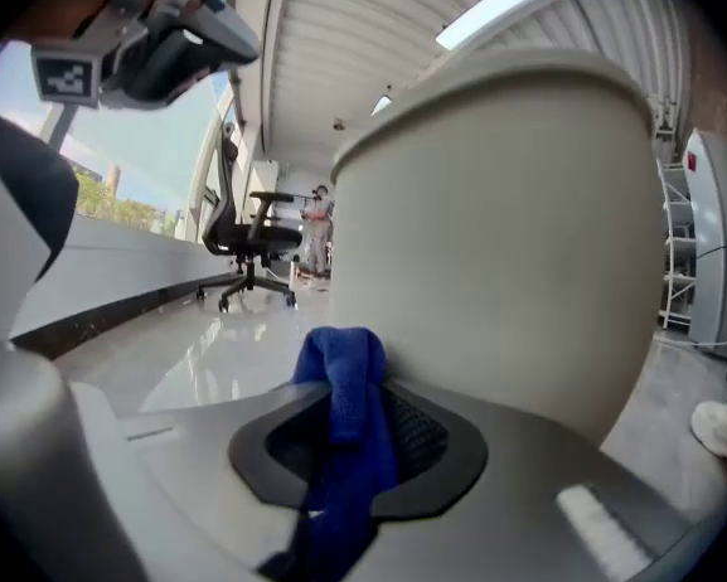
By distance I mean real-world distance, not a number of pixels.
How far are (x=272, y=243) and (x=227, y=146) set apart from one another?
0.696 m

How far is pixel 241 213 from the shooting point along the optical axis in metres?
2.333

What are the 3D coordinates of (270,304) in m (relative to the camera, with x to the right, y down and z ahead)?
(-0.571, 0.083, 1.101)

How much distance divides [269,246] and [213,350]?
2.320 feet

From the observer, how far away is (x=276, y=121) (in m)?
2.476

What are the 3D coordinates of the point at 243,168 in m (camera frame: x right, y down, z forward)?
(-1.778, -1.813, 2.255)

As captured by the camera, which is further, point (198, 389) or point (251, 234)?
point (251, 234)

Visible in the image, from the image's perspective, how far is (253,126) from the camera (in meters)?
2.185

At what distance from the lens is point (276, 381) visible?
0.373m

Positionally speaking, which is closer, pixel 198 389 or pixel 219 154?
pixel 198 389

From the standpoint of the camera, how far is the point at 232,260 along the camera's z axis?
6.867ft

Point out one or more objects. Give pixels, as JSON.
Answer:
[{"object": "cloth", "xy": [342, 415]}]

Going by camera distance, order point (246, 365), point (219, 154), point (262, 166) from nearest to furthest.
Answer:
point (246, 365)
point (219, 154)
point (262, 166)

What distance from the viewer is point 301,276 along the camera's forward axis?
11.564 feet

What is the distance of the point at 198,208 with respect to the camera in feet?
4.850

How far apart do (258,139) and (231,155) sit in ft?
7.912

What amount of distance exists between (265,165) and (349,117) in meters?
1.583

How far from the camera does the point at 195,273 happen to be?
1155 mm
